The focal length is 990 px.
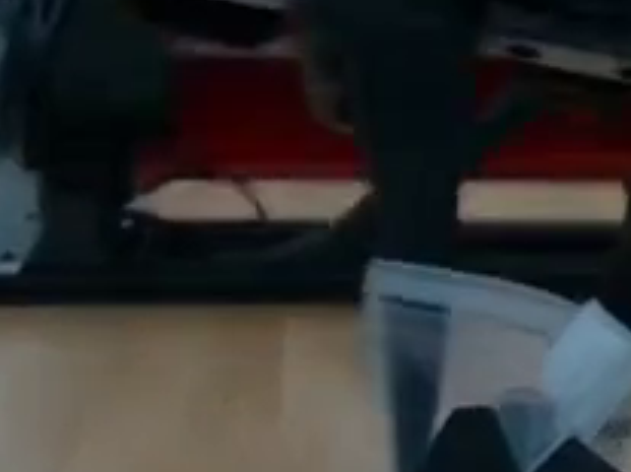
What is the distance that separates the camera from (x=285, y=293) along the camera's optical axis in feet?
1.834

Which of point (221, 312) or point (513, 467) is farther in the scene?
point (221, 312)

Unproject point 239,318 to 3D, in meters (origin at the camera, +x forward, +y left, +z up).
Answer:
(0.545, 0.040, -0.046)

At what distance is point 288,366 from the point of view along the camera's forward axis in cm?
50.0

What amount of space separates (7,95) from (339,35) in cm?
40.7

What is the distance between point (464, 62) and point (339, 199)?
536mm

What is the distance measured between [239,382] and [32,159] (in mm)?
163

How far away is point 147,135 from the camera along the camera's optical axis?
53.5 cm

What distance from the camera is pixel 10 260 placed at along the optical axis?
56.4 centimetres

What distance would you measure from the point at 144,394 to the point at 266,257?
0.388 feet

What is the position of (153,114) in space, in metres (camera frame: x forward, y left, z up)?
(0.524, 0.082, 0.062)

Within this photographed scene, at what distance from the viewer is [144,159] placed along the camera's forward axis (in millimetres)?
554

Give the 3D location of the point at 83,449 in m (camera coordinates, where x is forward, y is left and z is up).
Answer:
(0.442, 0.101, -0.095)

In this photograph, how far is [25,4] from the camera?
51.2 centimetres

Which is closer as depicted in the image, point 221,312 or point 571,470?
point 571,470

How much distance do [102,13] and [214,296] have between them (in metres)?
0.162

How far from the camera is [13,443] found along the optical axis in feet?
1.470

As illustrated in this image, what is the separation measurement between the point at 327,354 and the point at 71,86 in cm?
18.4

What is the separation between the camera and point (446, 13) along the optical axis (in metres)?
0.159

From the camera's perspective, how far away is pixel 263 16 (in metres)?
0.188
